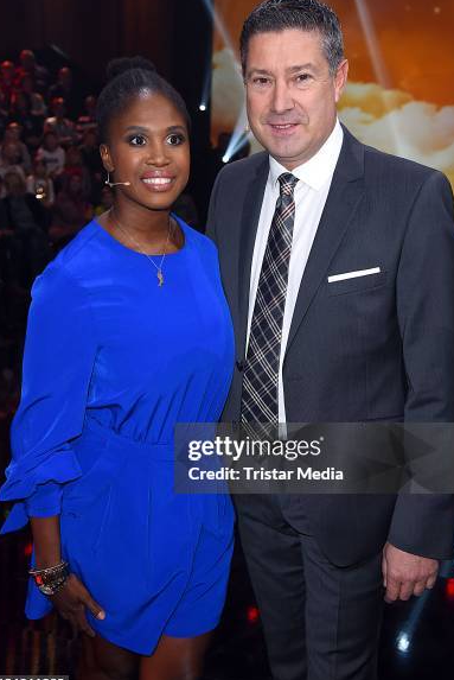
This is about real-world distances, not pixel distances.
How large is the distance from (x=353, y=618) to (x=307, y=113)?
1074 millimetres

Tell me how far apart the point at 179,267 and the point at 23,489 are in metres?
0.54

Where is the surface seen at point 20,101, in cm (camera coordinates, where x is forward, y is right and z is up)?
(709, -177, 204)

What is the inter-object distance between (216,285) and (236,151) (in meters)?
5.75

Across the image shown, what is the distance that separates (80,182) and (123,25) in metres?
1.91

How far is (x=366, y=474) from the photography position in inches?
70.0

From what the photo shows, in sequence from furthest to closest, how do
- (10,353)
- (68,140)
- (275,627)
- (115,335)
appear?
1. (68,140)
2. (10,353)
3. (275,627)
4. (115,335)

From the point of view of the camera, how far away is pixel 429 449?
167 centimetres

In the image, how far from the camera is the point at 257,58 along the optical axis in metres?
1.71

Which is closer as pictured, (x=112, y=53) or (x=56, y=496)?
(x=56, y=496)

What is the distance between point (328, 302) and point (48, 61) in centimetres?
702

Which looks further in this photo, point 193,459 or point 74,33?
point 74,33

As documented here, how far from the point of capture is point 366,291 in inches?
64.3

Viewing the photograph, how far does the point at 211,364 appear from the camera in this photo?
1657 millimetres

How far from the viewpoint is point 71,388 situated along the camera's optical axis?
157cm

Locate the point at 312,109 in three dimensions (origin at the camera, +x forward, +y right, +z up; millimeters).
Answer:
(1700, 175, 473)

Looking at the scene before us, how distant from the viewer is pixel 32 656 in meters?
2.41

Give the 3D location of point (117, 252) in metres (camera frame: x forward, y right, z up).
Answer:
(1.64, -0.22, 0.17)

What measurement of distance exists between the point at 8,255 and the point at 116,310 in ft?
16.6

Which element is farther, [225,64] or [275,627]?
[225,64]

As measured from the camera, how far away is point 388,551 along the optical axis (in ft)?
5.68

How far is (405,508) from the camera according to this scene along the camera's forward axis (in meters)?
1.69

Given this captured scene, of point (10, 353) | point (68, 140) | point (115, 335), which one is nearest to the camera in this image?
point (115, 335)
